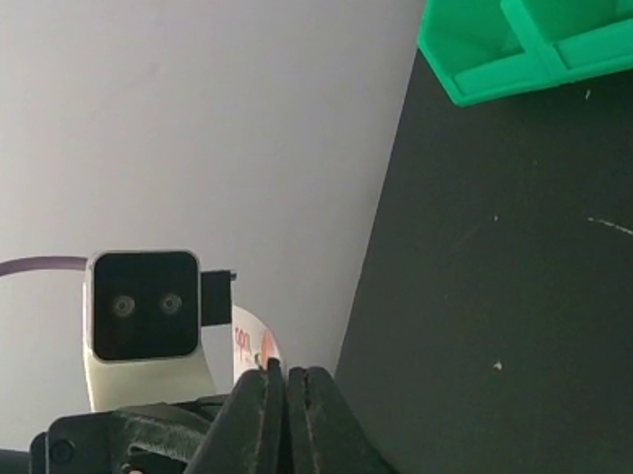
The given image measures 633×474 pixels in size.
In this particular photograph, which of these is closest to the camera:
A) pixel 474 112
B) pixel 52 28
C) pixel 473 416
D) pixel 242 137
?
pixel 473 416

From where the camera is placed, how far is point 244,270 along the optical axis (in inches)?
28.20

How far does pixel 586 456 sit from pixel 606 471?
15mm

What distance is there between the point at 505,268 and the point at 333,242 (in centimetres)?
29.0

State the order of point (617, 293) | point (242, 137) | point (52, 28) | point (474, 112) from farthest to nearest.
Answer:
point (242, 137)
point (52, 28)
point (474, 112)
point (617, 293)

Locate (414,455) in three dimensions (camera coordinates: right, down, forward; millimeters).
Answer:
(79, 176, 538)

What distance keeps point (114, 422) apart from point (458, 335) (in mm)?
354

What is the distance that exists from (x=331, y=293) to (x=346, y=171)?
0.143 metres

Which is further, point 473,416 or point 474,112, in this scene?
point 474,112

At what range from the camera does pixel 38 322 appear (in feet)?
2.081

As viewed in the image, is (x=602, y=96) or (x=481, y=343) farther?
(x=481, y=343)

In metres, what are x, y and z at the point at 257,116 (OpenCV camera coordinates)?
(-0.067, -0.136, 0.704)

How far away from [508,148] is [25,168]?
0.463 meters

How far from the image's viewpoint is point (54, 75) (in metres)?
0.625

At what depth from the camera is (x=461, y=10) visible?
526 mm

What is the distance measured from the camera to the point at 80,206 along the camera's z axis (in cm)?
64.8

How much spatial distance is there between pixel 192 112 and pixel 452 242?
12.29 inches

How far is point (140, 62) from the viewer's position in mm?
654

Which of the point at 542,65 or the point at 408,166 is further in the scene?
the point at 408,166

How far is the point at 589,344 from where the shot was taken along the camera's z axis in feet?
1.317

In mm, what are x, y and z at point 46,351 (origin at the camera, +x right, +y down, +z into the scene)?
(-276, 117, 640)

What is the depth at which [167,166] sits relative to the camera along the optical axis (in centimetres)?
67.5

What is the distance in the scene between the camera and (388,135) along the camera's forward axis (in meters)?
0.763
